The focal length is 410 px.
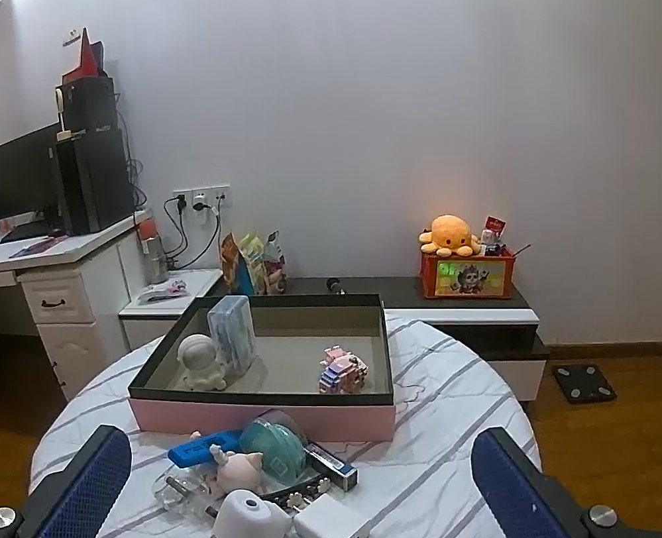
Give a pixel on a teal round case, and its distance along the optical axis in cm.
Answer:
[274,448], 33.1 cm

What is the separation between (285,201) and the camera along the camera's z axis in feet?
5.05

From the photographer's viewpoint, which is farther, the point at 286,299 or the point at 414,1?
the point at 414,1

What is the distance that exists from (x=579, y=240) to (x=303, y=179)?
3.788 ft

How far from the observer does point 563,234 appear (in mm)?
1481

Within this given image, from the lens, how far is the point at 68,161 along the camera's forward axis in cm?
118.6

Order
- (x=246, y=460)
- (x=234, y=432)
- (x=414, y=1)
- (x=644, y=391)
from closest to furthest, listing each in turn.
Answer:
(x=246, y=460), (x=234, y=432), (x=414, y=1), (x=644, y=391)

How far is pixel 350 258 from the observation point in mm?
1591

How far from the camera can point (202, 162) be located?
1509 mm

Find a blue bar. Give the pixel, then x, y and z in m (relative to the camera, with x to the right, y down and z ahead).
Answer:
[204, 448], at (-0.108, 0.153, 0.316)

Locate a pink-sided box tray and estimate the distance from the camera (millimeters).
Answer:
(362, 423), 372 millimeters

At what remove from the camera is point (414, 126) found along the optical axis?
4.627 ft

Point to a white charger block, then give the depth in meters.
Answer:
(331, 529), 0.264 meters

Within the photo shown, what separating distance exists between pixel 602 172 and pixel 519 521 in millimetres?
1751

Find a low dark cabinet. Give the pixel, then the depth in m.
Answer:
(466, 319), 1.244 m

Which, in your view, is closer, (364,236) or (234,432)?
(234,432)

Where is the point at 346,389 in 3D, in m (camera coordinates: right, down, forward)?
(0.018, 0.125, 0.414)

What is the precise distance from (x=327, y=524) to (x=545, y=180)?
1530mm

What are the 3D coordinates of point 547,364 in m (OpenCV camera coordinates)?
(0.976, 0.396, 1.614)

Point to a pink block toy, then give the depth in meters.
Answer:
(341, 372), 0.407 meters

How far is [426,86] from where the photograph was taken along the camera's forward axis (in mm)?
1354

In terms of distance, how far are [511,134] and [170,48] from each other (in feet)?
4.38

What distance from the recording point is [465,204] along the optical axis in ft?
4.88
